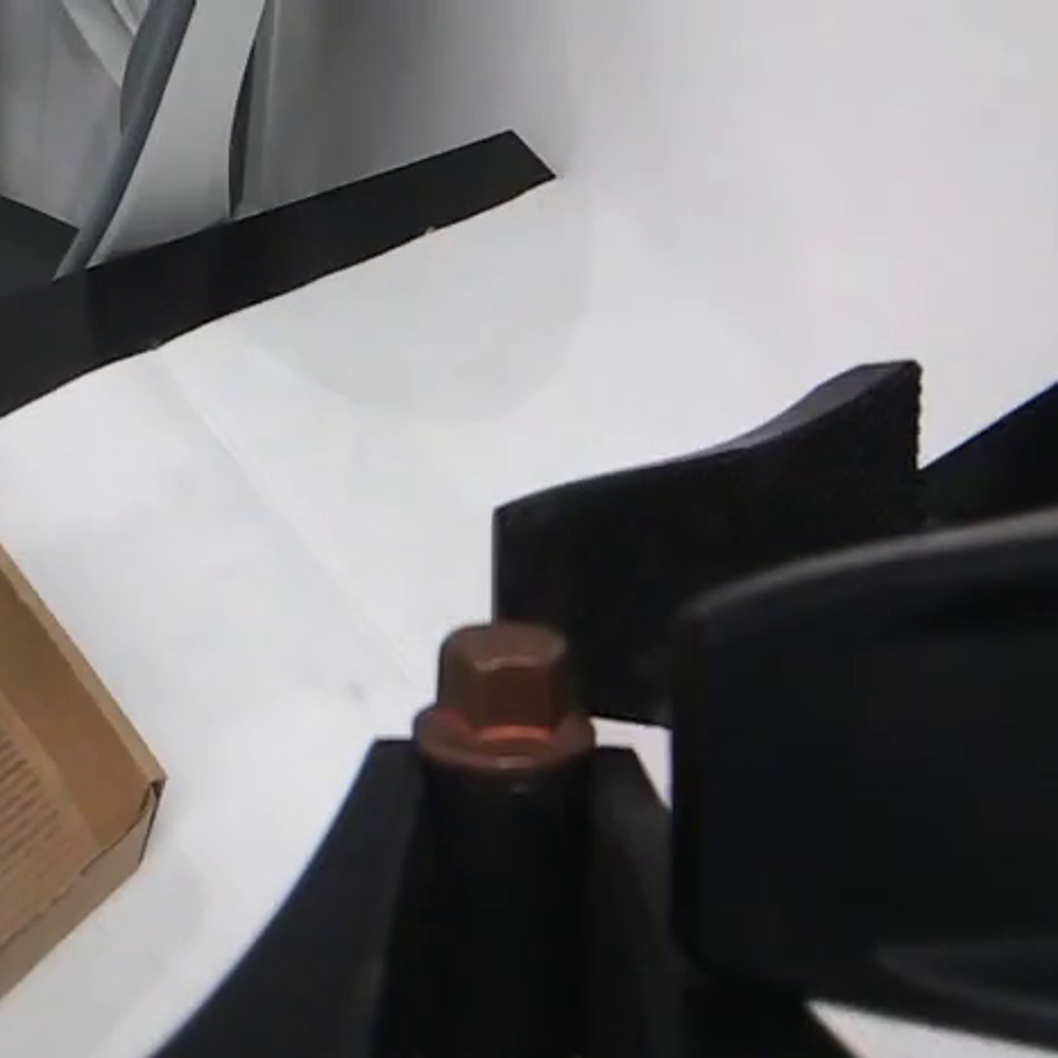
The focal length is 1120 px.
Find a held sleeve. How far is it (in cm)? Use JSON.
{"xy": [497, 977], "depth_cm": 10.2}
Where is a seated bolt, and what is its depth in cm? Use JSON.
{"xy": [497, 683], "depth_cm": 10.2}
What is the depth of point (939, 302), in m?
0.557
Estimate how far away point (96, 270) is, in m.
0.533
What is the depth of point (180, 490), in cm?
46.0
